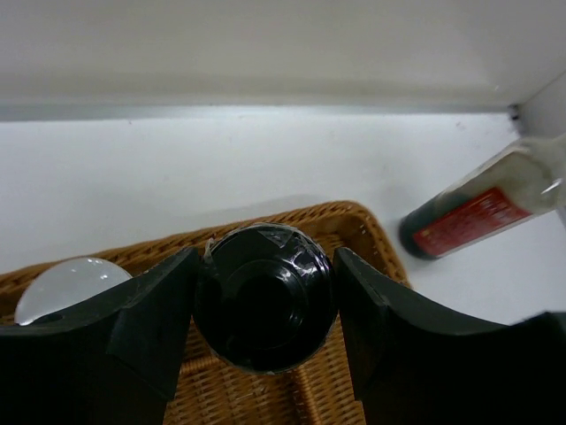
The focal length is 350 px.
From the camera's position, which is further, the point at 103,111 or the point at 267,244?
the point at 103,111

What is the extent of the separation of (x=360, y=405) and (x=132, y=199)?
32.4cm

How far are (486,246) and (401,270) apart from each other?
0.20 metres

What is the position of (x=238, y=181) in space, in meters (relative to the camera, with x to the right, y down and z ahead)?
(-0.044, -0.041, 0.400)

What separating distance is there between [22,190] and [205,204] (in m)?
0.18

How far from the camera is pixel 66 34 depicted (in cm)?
32.3

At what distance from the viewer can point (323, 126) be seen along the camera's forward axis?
0.46 m

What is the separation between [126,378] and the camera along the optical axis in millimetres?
82

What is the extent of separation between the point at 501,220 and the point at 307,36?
27.3 centimetres

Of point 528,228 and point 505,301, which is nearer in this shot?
point 505,301

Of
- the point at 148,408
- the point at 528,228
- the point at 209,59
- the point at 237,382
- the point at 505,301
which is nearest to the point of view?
the point at 148,408

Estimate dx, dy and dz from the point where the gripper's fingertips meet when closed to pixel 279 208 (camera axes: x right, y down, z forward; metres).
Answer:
(0.009, -0.027, 0.250)

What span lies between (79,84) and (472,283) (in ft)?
1.71

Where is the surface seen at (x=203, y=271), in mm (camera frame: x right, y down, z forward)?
(-27, 20, 130)

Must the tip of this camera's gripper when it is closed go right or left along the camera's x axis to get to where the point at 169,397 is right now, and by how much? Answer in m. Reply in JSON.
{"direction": "left", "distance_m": 0.031}

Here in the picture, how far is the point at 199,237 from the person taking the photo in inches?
11.89

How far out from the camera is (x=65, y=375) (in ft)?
0.20

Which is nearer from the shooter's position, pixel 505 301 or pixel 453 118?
pixel 505 301

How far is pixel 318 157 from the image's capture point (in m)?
0.44

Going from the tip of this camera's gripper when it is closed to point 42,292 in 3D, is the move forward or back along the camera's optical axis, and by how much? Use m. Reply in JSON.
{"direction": "forward", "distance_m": 0.024}

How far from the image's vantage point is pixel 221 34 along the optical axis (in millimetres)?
355

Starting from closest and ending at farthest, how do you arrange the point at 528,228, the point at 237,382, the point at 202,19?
the point at 237,382 < the point at 202,19 < the point at 528,228

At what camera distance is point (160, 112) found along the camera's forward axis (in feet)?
1.36

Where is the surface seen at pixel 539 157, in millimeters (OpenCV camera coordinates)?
(209, -48, 272)

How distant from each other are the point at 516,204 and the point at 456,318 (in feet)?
0.89

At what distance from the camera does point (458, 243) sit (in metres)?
0.36

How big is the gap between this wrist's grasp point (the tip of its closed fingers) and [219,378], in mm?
212
